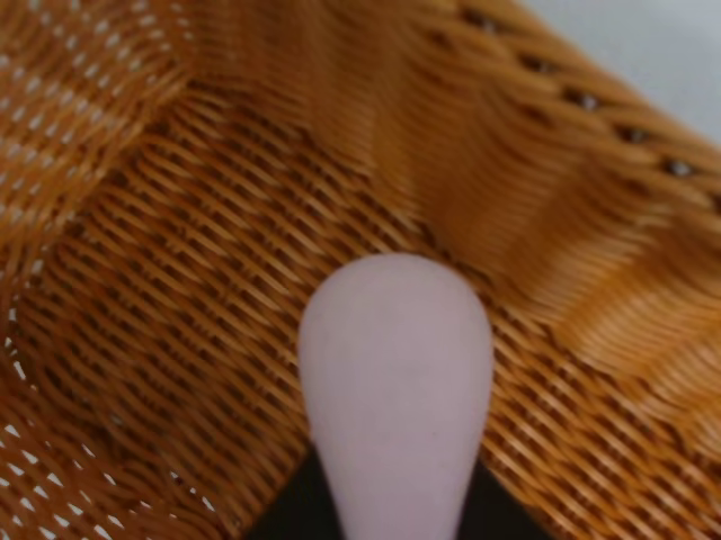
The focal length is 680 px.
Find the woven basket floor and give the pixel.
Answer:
(204, 282)

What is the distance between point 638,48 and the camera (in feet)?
0.716

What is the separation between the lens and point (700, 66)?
217 mm

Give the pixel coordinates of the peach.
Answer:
[394,394]

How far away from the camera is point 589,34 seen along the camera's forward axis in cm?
21.9

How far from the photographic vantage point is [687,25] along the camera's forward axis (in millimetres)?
217
